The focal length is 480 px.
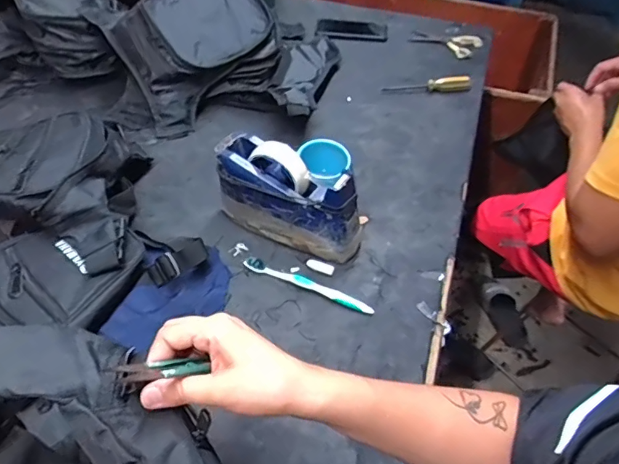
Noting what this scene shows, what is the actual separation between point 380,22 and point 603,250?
0.723m

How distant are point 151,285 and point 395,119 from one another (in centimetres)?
52.9

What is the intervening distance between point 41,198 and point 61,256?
7.3 centimetres

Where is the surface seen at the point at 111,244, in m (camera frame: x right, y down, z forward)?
(-0.233, 0.015, 0.570)

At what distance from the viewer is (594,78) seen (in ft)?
3.221

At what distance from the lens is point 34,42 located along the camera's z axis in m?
0.865

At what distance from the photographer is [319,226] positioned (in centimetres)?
61.0

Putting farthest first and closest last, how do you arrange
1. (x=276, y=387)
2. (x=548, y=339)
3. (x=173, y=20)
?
(x=548, y=339)
(x=173, y=20)
(x=276, y=387)

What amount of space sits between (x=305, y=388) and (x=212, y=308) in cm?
28.3

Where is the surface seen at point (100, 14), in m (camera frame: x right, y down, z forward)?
(-0.377, -0.394, 0.874)

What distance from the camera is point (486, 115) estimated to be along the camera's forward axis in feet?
4.230

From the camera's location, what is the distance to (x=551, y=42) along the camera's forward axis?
5.076 ft

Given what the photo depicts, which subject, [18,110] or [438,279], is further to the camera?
[18,110]

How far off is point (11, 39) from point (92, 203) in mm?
517

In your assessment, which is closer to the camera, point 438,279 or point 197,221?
point 438,279

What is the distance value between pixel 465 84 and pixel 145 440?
0.847 meters

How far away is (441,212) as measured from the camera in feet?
2.310

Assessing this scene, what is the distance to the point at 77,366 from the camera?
33.1 centimetres

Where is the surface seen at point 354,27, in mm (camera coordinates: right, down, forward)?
(108, -489, 1132)

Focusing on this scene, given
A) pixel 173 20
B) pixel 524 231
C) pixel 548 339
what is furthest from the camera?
pixel 548 339

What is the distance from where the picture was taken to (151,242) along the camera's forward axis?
2.079 feet

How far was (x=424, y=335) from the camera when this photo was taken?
564 millimetres
